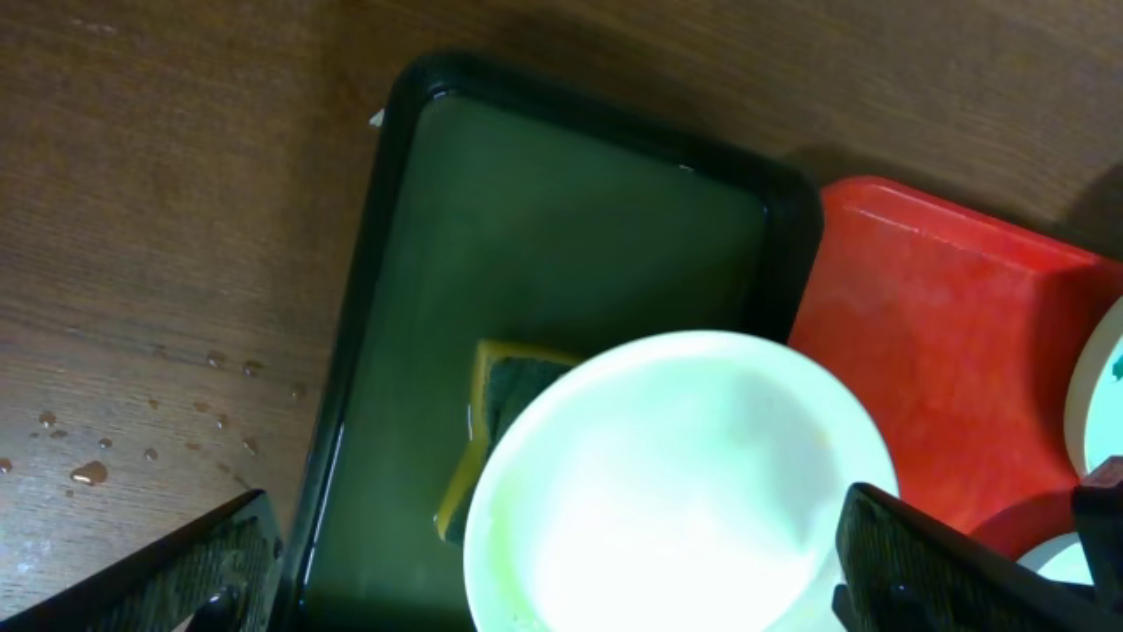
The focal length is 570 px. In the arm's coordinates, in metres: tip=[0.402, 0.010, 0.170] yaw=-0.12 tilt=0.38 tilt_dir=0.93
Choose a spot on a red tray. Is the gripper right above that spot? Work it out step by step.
Red tray: at (957, 304)
Going straight down, the gripper lands at: (492, 344)
Error right in the image ≈ 0.259 m
Error up in the image ≈ 0.013 m
Image right, in the arm's axes = (cos(yaw), sin(yaw)) = (cos(-0.12), sin(-0.12)) = (0.993, -0.120)
Image up, in the arm's axes = (-sin(yaw), cos(yaw)) = (0.120, 0.993)
Move = error right × image right + error up × image up = 0.259 × (0.993, -0.120) + 0.013 × (0.120, 0.993) = (0.259, -0.018) m
Goal = tip + move = (0.402, 0.010) + (0.259, -0.018) = (0.661, -0.008) m
Length of the move = √(0.259² + (-0.018)²) = 0.260 m
Lined up (within 0.02 m)? 0.260 ≥ 0.02, so no
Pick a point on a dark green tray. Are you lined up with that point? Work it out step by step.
Dark green tray: at (574, 230)
Going straight down, the gripper lands at: (492, 344)
Error right in the image ≈ 0.039 m
Error up in the image ≈ 0.051 m
Image right, in the arm's axes = (cos(yaw), sin(yaw)) = (cos(-0.12), sin(-0.12)) = (0.993, -0.120)
Image up, in the arm's axes = (-sin(yaw), cos(yaw)) = (0.120, 0.993)
Move = error right × image right + error up × image up = 0.039 × (0.993, -0.120) + 0.051 × (0.120, 0.993) = (0.045, 0.046) m
Goal = tip + move = (0.402, 0.010) + (0.045, 0.046) = (0.447, 0.056) m
Length of the move = √(0.045² + 0.046²) = 0.064 m
Lined up (within 0.02 m)? 0.064 ≥ 0.02, so no
